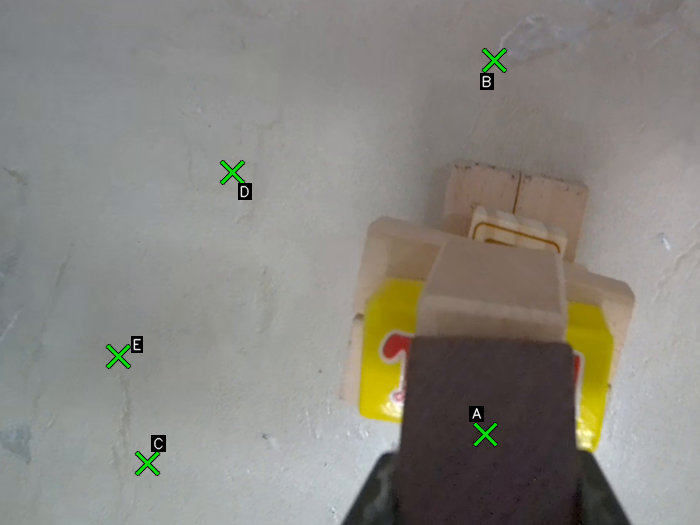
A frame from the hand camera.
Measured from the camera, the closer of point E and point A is point A.
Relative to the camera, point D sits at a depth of 0.215 meters.
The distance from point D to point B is 0.110 meters.
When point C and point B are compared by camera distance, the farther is point C.
